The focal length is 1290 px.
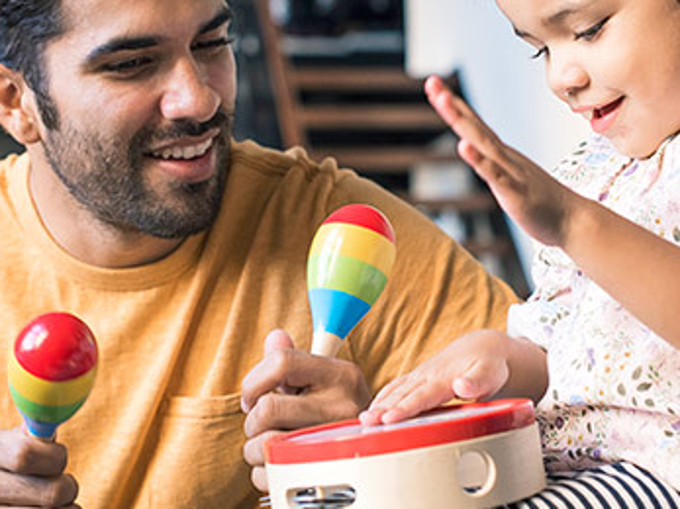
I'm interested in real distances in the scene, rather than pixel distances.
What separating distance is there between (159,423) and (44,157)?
0.29m

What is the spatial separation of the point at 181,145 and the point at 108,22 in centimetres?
12

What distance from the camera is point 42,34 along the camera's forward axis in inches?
45.9

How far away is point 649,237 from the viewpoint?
706 millimetres

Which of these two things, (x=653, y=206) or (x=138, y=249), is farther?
(x=138, y=249)

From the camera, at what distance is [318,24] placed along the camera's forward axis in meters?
5.64

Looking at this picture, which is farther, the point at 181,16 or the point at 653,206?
the point at 181,16

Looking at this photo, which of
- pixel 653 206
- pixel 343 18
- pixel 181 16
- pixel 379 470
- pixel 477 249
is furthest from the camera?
pixel 343 18

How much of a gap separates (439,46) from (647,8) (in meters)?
4.51

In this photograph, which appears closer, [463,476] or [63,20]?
[463,476]

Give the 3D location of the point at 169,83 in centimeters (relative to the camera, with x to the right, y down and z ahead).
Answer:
(-14, -14, 108)

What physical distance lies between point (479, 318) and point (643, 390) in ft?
1.27

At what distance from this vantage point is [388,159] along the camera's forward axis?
14.6 feet

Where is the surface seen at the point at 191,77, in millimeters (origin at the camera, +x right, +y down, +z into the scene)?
(-123, -146, 1064)

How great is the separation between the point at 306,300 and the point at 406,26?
14.9 ft

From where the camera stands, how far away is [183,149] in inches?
44.3

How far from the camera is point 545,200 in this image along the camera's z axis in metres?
0.67

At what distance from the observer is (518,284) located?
13.0ft

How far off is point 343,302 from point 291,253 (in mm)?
355

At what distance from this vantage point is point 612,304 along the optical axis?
2.92 feet

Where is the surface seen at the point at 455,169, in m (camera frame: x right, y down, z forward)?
(0.41, -0.30, 4.65)

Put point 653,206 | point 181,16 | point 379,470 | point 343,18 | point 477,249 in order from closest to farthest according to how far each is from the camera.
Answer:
point 379,470 → point 653,206 → point 181,16 → point 477,249 → point 343,18

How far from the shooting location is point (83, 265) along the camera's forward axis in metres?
1.18
